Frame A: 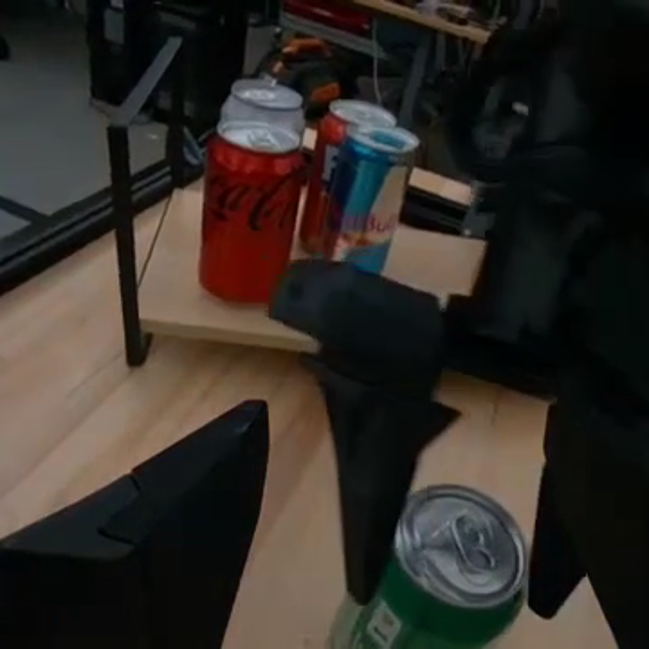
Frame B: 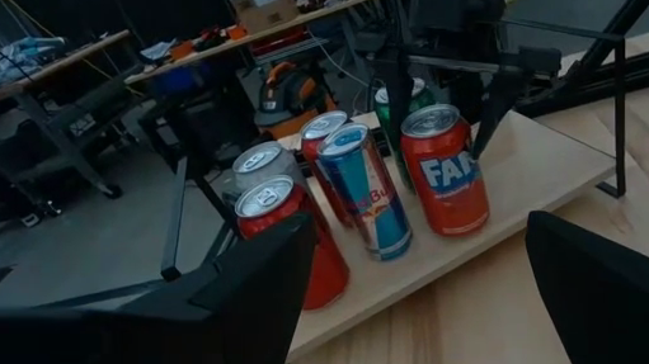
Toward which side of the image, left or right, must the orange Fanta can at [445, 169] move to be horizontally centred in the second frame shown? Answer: Left
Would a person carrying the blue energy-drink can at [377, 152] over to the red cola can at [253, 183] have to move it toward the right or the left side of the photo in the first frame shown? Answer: Left
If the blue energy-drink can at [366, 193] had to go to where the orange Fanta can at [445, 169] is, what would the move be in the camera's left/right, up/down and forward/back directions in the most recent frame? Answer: Right by 7.0 centimeters, up by 2.2 centimeters, back by 1.1 centimeters
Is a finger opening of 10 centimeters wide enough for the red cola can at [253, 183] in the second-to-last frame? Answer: Yes
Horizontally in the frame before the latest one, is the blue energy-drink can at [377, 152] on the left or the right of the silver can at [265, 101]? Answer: Right
